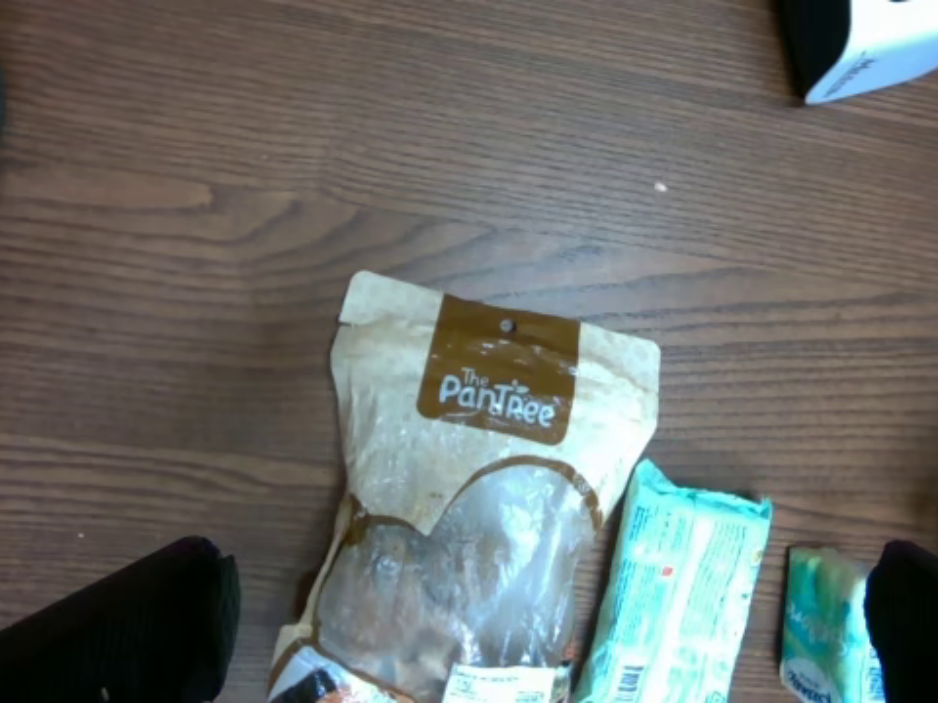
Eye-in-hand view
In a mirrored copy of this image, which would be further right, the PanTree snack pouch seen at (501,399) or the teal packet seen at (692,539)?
the PanTree snack pouch
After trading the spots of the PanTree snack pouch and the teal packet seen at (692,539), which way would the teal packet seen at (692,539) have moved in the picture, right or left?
left
